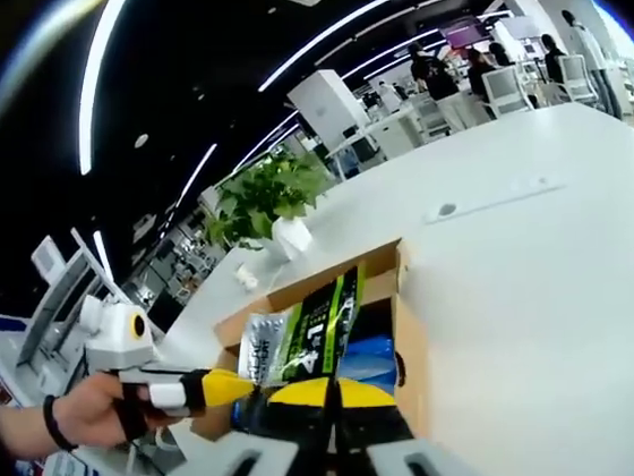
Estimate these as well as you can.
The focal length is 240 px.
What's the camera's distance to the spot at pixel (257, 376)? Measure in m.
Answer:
~0.19 m
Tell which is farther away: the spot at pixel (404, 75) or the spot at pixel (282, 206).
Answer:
The spot at pixel (404, 75)
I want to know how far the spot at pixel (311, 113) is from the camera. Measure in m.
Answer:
~4.96 m
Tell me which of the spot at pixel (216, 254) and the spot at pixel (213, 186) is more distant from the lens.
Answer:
The spot at pixel (213, 186)
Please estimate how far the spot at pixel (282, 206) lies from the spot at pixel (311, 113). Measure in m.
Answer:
~5.16 m
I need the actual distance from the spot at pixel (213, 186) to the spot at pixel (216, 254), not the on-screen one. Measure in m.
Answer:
~2.14 m
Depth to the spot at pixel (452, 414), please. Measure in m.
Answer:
~0.14 m
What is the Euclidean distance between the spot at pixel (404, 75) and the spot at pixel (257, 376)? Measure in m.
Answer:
~6.63 m
